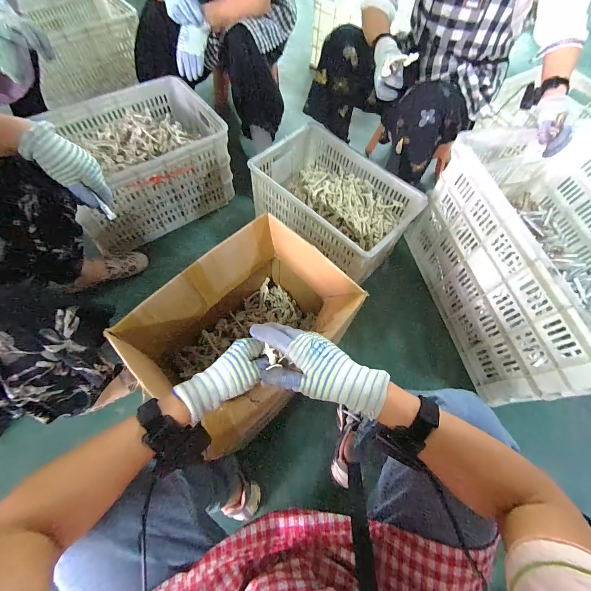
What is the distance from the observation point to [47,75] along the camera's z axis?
107.3 centimetres

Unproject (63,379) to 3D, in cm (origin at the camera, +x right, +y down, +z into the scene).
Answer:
(-37.8, 13.6, 47.8)

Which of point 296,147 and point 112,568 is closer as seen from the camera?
point 112,568

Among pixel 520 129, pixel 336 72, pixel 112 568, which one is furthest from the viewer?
pixel 336 72

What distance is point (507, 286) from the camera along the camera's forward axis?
69.9cm

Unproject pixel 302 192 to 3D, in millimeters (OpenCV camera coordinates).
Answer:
(26, -370, 1018)

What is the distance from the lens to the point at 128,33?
3.782ft

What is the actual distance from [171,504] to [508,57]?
136.9cm

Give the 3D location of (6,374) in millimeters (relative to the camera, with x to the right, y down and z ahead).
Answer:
(-412, 111, 418)

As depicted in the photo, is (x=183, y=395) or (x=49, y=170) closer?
(x=183, y=395)

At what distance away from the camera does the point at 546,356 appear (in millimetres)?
639

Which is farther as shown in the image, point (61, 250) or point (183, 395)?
point (61, 250)

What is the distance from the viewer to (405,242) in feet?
3.451

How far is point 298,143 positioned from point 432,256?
59.2 centimetres

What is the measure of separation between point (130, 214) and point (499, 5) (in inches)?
45.28

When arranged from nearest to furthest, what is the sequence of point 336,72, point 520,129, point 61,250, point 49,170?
point 49,170 → point 61,250 → point 520,129 → point 336,72

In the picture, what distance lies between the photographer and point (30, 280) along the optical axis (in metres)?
0.673

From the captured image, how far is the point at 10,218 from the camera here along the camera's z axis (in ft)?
1.941

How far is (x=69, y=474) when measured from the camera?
0.290 m

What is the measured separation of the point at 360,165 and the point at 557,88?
20.39 inches

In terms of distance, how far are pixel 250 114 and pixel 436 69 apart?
627 mm

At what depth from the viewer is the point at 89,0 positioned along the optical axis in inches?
50.09

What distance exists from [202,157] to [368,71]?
579mm
